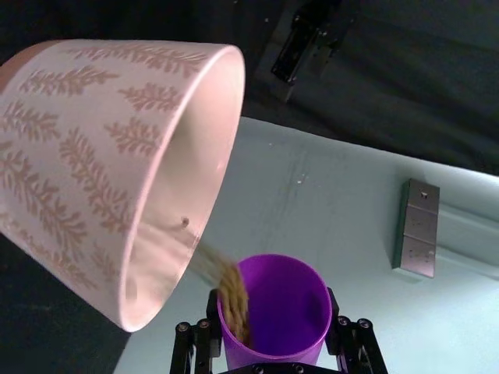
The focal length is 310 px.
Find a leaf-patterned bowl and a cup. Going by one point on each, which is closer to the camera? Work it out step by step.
Leaf-patterned bowl: pixel (102, 149), depth ≈ 8.9 cm
Cup: pixel (274, 308), depth ≈ 16.6 cm
Comparison: 8.9 < 16.6
Answer: leaf-patterned bowl
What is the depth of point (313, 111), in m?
0.83
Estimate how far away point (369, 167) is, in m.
0.89
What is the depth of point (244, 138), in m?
0.89
